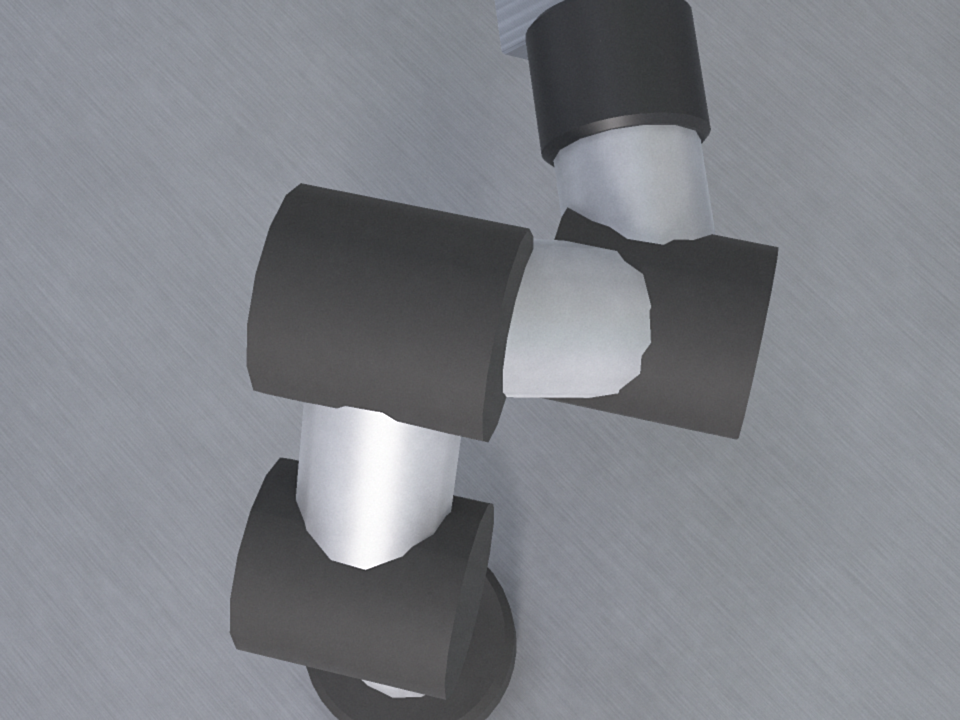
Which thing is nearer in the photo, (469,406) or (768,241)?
(469,406)

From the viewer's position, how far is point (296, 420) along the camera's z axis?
32.42 inches

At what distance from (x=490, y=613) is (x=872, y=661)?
184 mm

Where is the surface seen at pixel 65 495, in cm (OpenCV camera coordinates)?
(-21.0, 6.9, 81.9)

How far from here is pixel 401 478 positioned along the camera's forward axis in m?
0.561

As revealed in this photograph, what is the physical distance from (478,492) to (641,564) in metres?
0.088

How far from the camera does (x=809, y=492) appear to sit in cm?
79.4

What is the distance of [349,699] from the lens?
0.742m

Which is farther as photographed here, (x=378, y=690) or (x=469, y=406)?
(x=378, y=690)

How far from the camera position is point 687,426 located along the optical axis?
60.9 cm

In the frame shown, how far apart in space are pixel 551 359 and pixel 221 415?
30.4 centimetres

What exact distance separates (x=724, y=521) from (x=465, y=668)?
15.0 centimetres

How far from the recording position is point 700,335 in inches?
22.98

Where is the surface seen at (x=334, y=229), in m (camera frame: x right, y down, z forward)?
(-0.048, -0.043, 0.535)

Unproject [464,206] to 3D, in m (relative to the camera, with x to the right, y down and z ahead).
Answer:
(-0.008, -0.081, 0.855)

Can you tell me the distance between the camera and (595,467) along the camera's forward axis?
0.805 m

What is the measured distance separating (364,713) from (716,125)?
35.9 centimetres

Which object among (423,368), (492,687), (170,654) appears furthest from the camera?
(170,654)

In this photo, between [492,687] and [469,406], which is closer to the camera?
[469,406]

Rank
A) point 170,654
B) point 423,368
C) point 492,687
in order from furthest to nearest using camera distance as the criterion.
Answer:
point 170,654, point 492,687, point 423,368

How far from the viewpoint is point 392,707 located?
0.740 m

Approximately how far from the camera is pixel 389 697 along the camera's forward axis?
0.742 metres

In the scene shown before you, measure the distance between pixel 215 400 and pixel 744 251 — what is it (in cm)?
33.4
